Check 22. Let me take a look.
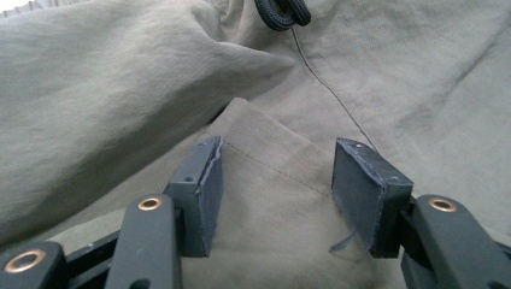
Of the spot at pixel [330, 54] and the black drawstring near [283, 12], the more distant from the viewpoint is the spot at pixel [330, 54].
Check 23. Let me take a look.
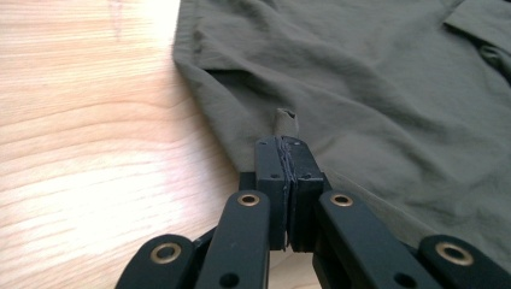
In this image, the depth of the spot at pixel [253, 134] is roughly 17 centimetres.
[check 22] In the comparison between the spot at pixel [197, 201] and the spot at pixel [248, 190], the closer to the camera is the spot at pixel [197, 201].
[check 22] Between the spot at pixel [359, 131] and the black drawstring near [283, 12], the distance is 6 centimetres.
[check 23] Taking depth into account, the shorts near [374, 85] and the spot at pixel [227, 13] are 13 centimetres apart.
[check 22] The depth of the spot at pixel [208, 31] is 11 centimetres.
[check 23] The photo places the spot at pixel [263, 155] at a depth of 10 centimetres.
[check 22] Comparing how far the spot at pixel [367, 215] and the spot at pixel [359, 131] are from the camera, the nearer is the spot at pixel [367, 215].
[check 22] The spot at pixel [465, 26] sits 13 centimetres from the camera.
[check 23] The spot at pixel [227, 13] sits 22 centimetres from the camera.
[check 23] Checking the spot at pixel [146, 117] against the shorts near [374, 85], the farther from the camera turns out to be the shorts near [374, 85].
